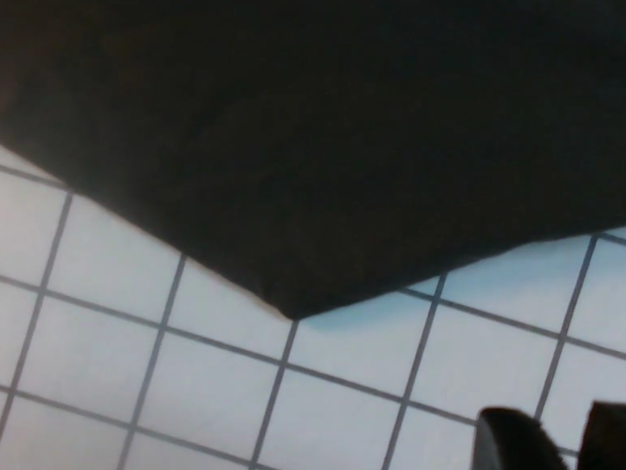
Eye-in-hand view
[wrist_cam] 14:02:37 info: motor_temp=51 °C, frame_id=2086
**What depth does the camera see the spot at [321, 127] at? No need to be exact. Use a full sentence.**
Looking through the camera, the spot at [321, 127] is about 282mm away.

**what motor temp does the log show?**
51 °C

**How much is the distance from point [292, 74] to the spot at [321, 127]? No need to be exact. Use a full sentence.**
A straight line from point [292, 74] to the spot at [321, 127] would be 23mm long.

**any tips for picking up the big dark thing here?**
pinch it near the pointed corner at the bottom and lift slowly, since it looks thin and floppy.

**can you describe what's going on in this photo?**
a large dark, fabric-like sheet covers the top of the view, with one corner pointing down. under it is a white surface with a grid of grey lines, and black gripper tips poke in at the bottom right.

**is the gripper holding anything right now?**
no, it looks empty

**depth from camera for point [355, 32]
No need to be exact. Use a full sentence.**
Point [355, 32] appears at a camera distance of 276mm.

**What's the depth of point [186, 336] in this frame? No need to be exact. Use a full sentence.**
Relative to the camera, point [186, 336] sits at a depth of 282mm.

